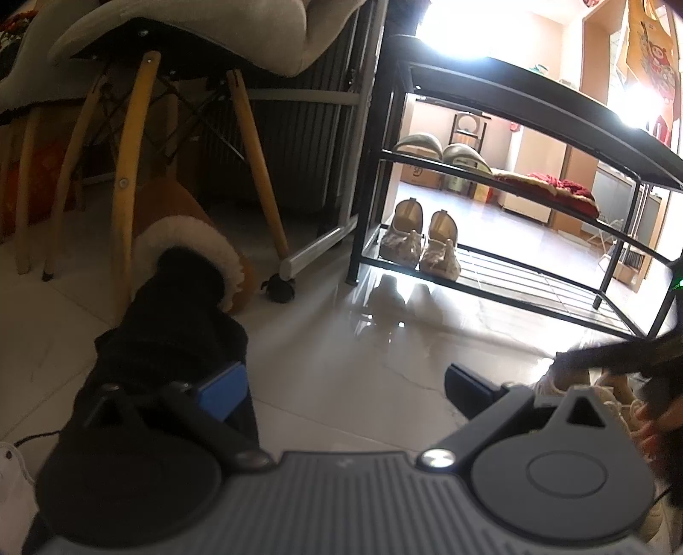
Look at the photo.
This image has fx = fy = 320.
Query: For my depth test, please say which of point column 319, row 80 and point column 186, row 171 is the farther object.
Result: point column 186, row 171
Query: whether point column 495, row 231 is farther from the viewer than point column 391, row 91
Result: yes
Query: What's the camera depth reading for point column 398, row 406, in cm? Digits only.
Result: 35.1
Query: Depth estimate for point column 325, row 310, please. In cm, please. Digits only.
Result: 52.0
Query: Work out how far point column 430, row 91 is from the camera's viewpoint. In cm, please. Digits only.
Result: 63.8
Query: Roughly how far is point column 186, row 171 from point column 325, row 310 in the actual scene, in cm? Digits only.
Result: 52.9
